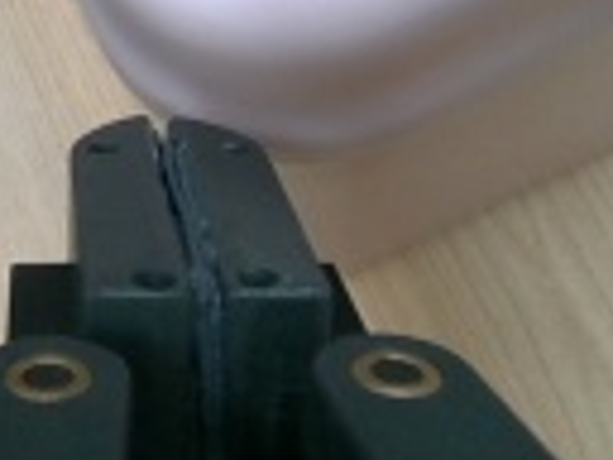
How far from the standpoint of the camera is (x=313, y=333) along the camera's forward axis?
8.2cm

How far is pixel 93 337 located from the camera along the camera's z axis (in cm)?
8.0

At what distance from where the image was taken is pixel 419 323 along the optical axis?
237mm

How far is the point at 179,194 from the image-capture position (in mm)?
94

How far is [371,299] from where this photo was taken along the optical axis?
0.779ft

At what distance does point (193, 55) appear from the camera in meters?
0.107

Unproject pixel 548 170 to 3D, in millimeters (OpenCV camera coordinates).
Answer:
(46, -13, 222)

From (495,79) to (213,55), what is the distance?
0.034 meters

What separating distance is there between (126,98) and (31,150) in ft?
0.087

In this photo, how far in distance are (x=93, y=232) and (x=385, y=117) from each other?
3.6 cm

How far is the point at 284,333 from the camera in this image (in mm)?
82

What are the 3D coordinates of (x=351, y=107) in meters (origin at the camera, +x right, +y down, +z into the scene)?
(0.004, -0.011, 0.097)

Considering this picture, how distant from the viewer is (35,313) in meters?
0.088

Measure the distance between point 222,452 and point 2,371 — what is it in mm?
21

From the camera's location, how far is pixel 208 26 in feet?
0.349

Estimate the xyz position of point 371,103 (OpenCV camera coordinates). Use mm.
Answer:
(6, -12, 105)

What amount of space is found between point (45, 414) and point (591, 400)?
18.4 cm
